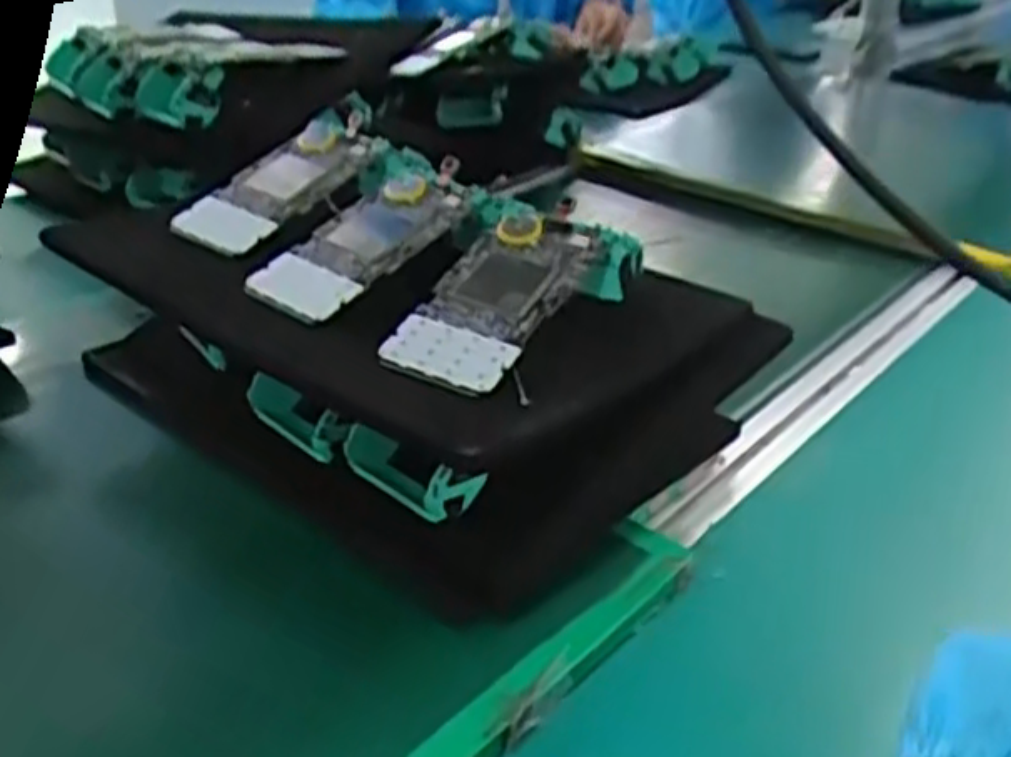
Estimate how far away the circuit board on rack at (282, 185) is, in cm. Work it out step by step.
Edge pixels: (182, 237), (370, 108)
Physical span ≈ 14.4 cm
Span in the image = √((370 - 182)² + (237 - 108)²) = 228 px
Focal length ≈ 1070 px
Depth = focal length · physical span / span in the image = 1070 · 14.4 / 228 = 67.6 cm
